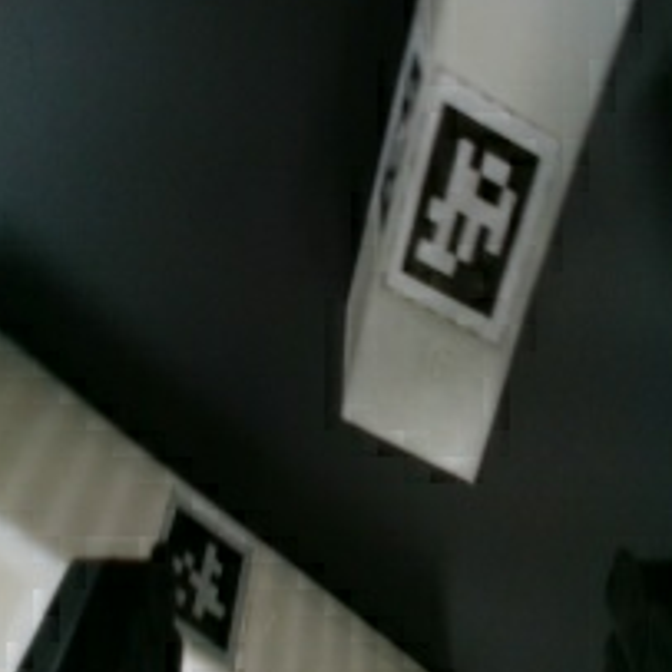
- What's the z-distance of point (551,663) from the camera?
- 16.6 cm.
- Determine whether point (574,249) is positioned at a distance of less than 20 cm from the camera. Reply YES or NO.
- YES.
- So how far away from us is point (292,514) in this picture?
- 15.5 cm.
